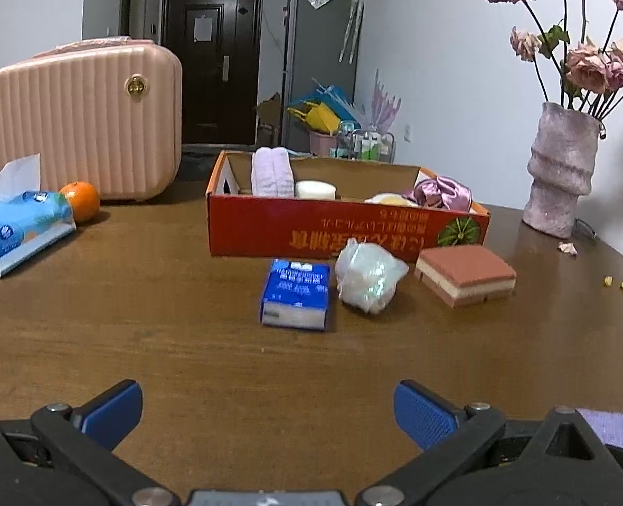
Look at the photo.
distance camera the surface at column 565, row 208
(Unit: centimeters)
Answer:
around 62.1 cm
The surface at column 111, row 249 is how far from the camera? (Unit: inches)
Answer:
around 16.1 in
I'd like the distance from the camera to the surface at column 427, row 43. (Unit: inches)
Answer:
around 64.3 in
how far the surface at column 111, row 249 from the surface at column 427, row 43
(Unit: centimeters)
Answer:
around 176.1 cm
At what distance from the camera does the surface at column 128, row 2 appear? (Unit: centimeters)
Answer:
around 302.8 cm
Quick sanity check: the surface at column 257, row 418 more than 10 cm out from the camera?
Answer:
yes
